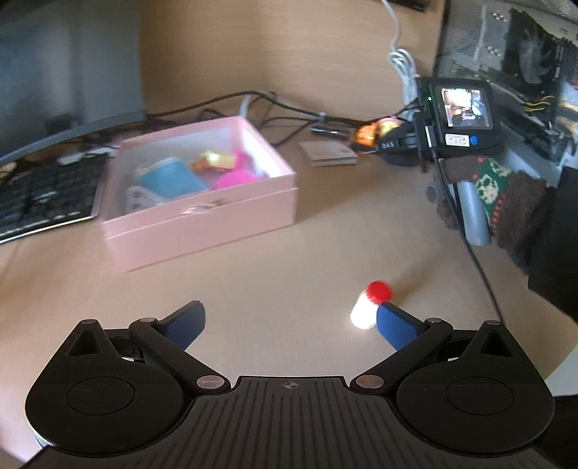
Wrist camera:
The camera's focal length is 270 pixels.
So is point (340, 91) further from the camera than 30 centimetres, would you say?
Yep

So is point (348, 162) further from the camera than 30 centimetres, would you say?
Yep

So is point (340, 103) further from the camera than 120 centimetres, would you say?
Nope

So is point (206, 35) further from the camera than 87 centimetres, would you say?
Nope

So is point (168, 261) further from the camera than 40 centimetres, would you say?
Nope

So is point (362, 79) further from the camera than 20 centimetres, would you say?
Yep

